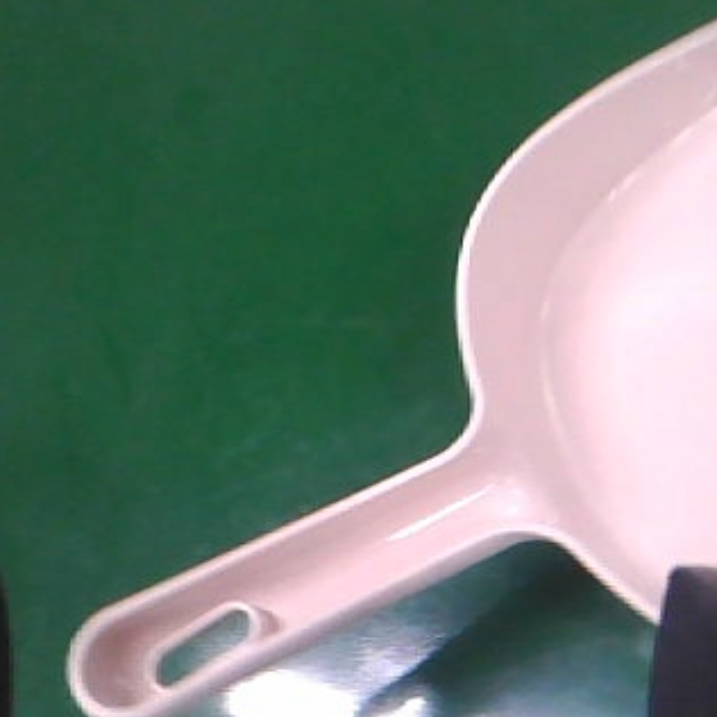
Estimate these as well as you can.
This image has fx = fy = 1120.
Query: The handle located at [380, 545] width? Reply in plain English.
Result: Around 28 millimeters across.
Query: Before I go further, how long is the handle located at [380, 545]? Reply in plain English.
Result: close to 122 millimeters
